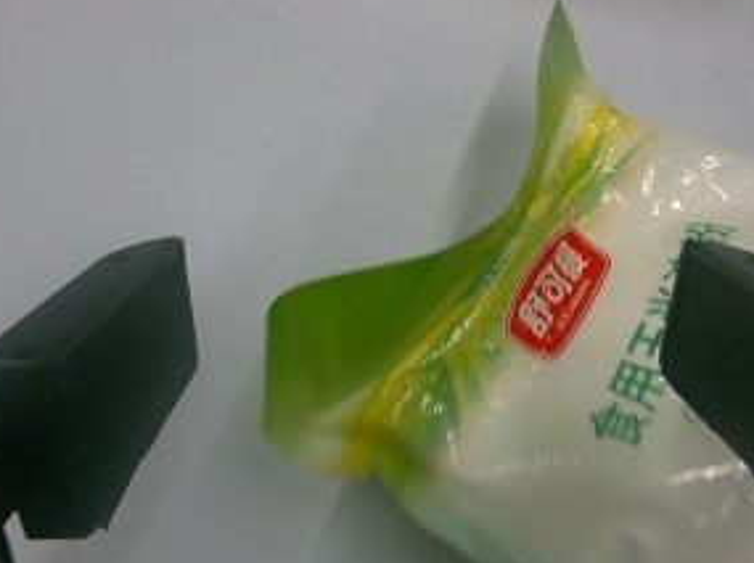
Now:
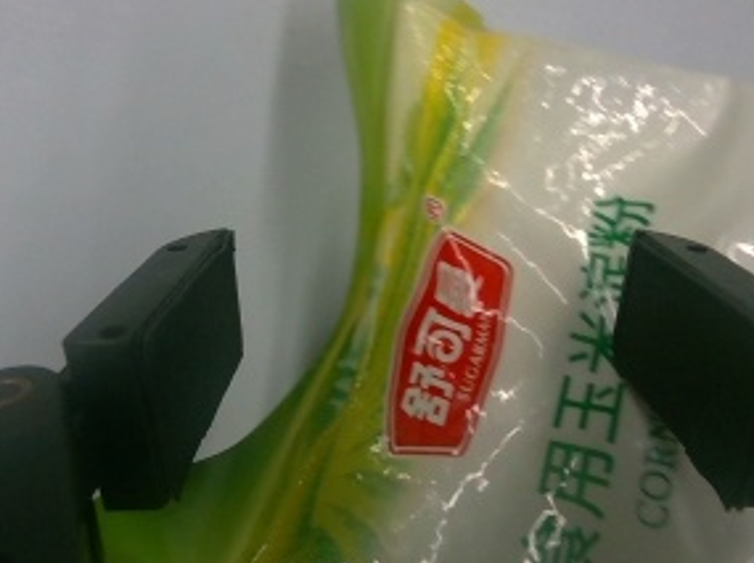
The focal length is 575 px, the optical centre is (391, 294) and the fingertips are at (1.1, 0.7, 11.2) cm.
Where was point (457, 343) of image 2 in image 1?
[561, 293]
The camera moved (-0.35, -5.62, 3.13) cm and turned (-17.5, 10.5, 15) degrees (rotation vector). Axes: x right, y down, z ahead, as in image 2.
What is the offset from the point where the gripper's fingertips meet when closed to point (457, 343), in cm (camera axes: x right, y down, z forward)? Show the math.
Match in image 1: (561, 293)
Lens distortion: small
Without the rotation = (561, 293) rotated by (17.5, -10.5, -15) degrees = (428, 84)
Shift in y = 84 - 343 = -259 px
Pixels from centre = 84 - 294 = -210 px
Depth = (focal length * move down - pixels from centre * move ahead) / shift = (575 * (-5.62) - (-210) * 3.13) / (-259) = (-3231.5 - (-657.3)) / (-259) = -2574.2 / (-259) = 9.9 cm
Right of the camera = (x - centre x) * depth / focal length = (457 - 391) * 9.9 / 575 = 1.1 cm
Down from the camera = (y - centre y) * depth / focal length = (343 - 294) * 9.9 / 575 = 0.8 cm
From the fingertips = (right, down, depth) - fingertips = (1.1, 0.8, 9.9) - (1.1, 0.7, 11.2) = (0.0, 0.1, -1.3) cm
If I closed now, would that point be between the fingertips? yes
